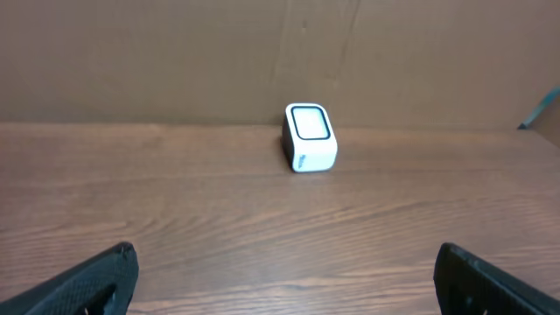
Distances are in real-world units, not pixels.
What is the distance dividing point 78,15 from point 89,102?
0.556ft

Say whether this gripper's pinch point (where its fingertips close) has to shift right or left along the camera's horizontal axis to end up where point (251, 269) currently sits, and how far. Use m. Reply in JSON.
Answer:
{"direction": "left", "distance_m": 0.041}

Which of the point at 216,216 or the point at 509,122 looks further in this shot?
the point at 509,122

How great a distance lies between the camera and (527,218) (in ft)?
1.91

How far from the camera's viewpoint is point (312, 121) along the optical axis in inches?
22.48

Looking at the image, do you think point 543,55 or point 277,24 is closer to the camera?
point 277,24

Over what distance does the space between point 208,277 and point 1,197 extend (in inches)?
13.16

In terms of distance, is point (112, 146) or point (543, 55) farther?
point (543, 55)

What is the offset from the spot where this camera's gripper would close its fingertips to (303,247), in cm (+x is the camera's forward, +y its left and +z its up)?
(34.5, -3.4, -10.4)

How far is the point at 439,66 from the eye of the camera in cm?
67.1

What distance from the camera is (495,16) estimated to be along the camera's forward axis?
61.3 cm

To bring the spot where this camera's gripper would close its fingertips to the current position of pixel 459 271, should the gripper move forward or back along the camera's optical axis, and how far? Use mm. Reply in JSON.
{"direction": "back", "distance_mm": 18}

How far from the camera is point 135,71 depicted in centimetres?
55.0

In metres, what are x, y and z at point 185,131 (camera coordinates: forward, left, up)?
(0.603, 0.203, 0.057)

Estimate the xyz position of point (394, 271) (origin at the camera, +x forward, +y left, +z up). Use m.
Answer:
(0.435, -0.173, -0.174)

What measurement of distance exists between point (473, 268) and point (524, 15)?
0.82m

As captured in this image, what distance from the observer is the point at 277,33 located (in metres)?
0.55

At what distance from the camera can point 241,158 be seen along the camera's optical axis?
1.864 feet

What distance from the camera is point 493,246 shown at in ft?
1.67

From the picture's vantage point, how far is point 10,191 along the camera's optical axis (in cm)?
42.6

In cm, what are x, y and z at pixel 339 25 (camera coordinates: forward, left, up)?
(56.4, -11.6, 26.5)

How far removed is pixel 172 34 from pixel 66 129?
278mm

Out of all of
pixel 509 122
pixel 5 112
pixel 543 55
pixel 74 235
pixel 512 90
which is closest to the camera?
pixel 74 235

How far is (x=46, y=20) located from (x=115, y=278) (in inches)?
22.93

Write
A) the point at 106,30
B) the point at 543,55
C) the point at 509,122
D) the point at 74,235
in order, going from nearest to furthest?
the point at 74,235
the point at 106,30
the point at 543,55
the point at 509,122

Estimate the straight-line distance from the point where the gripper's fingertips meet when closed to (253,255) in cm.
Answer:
34.0

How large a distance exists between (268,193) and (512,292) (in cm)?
45.6
